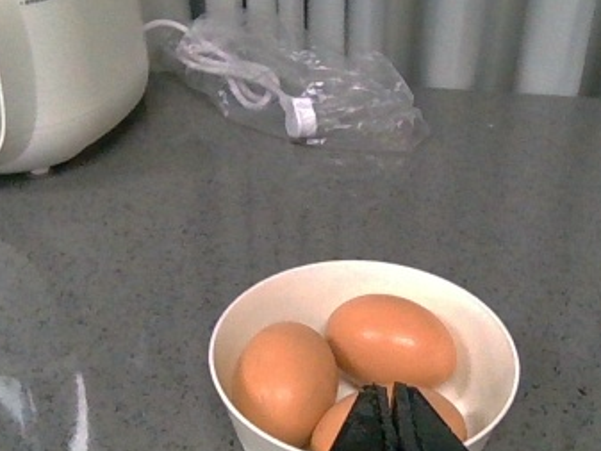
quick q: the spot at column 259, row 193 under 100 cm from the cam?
yes

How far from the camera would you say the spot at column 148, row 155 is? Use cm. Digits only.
53.3

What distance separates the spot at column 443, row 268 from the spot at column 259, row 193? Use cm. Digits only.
14.2

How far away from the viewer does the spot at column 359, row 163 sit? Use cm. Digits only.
53.0

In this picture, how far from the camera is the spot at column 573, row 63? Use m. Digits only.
0.647

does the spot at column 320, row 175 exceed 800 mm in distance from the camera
no

